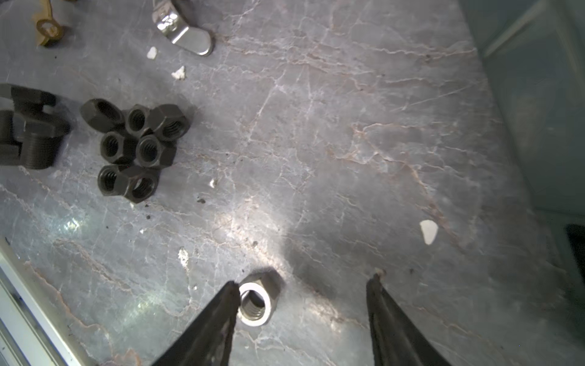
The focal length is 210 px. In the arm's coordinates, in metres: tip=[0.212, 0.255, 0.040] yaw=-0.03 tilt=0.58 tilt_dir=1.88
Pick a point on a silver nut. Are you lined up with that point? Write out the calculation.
Silver nut: at (259, 286)
Going straight down, the gripper lands at: (309, 271)
Offset right in the image ≈ -0.027 m
Offset up in the image ≈ -0.007 m
Image right, in the arm's axes = (cos(yaw), sin(yaw)) = (cos(-0.03), sin(-0.03)) = (1.000, -0.030)
Image up, in the arm's axes = (-sin(yaw), cos(yaw)) = (0.030, 1.000)
Move = offset right × image right + offset up × image up = -0.027 × (1.000, -0.030) + (-0.007) × (0.030, 1.000) = (-0.027, -0.006) m
New position = tip + move = (0.212, 0.255) + (-0.027, -0.006) = (0.185, 0.249) m
Distance to move = √((-0.027)² + (-0.006)²) = 0.028 m
Lined up (within 0.02 m)? 0.028 ≥ 0.02, so no
